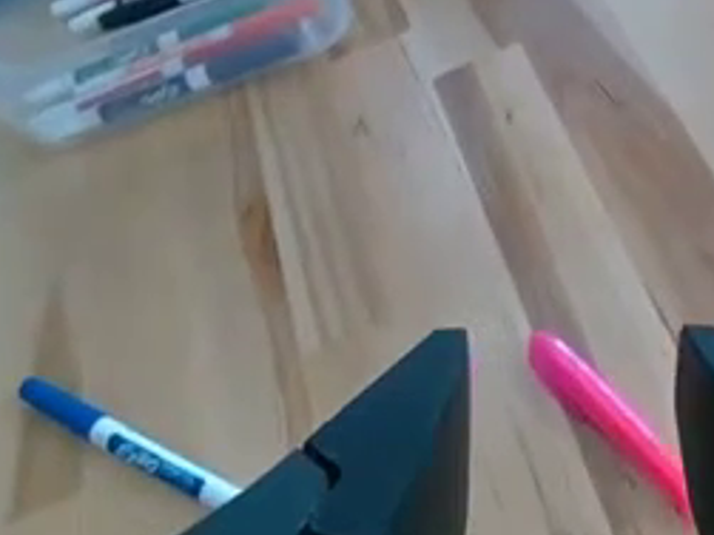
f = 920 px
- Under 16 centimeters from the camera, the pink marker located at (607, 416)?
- No.
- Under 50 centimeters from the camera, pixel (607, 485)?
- Yes.
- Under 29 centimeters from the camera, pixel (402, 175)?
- No.
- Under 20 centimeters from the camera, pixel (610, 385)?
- No.
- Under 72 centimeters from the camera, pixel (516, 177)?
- Yes.
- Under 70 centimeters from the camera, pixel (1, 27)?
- Yes.
